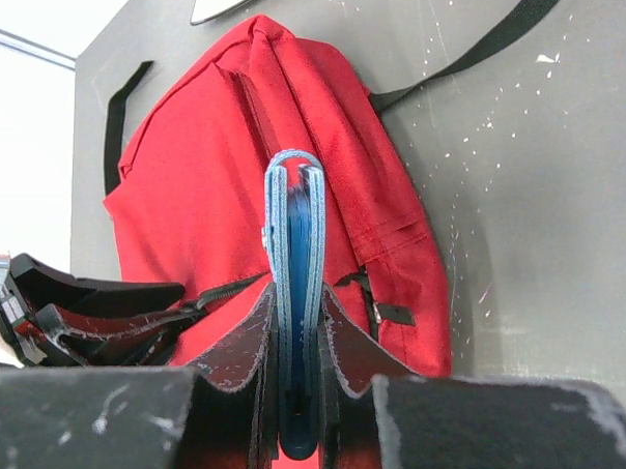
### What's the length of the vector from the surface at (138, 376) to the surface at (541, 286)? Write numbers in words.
ten inches

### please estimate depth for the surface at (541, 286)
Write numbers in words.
ten inches

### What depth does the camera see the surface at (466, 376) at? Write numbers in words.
eleven inches

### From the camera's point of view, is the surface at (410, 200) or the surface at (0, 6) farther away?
the surface at (0, 6)

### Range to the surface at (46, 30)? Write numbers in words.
thirty inches

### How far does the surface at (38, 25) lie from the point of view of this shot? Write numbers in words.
twenty-nine inches

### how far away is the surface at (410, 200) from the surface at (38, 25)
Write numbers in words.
thirty-three inches

